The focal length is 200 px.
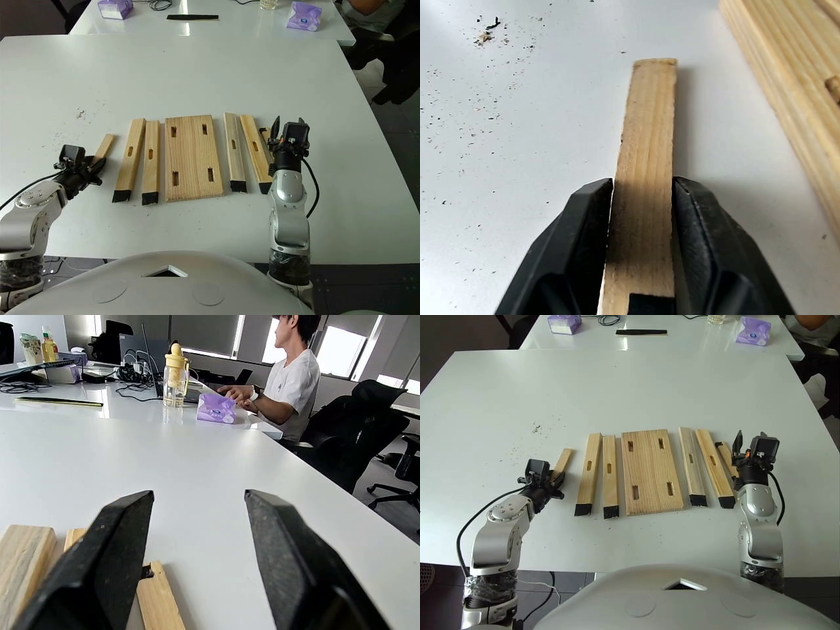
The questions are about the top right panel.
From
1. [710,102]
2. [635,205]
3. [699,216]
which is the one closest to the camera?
[699,216]

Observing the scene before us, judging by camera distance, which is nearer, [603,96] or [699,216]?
[699,216]

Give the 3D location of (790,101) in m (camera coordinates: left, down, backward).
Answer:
(-0.079, -0.035, -0.102)

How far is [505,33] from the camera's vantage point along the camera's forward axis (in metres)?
0.17

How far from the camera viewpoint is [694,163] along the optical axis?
112 millimetres

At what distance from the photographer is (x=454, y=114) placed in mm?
142

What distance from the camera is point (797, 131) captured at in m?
0.10

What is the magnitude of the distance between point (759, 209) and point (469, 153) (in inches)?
6.79

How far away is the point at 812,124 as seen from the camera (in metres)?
0.09

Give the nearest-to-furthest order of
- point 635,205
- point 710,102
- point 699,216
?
point 699,216 < point 635,205 < point 710,102

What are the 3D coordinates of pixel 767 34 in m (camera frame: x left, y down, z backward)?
(-0.077, -0.079, -0.116)

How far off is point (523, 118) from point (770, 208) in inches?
6.14

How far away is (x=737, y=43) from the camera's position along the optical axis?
14.3 cm

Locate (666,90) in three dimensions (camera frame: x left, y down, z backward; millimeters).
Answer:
(-17, -46, -116)

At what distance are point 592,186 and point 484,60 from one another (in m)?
0.16

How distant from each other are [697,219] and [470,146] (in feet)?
0.48

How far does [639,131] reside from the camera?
0.11m

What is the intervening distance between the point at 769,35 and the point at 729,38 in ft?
0.12

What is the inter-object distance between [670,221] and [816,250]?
6.8 cm

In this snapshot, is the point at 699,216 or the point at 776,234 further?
the point at 776,234

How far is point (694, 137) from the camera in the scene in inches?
4.65

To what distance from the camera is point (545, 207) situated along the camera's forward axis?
10.8cm
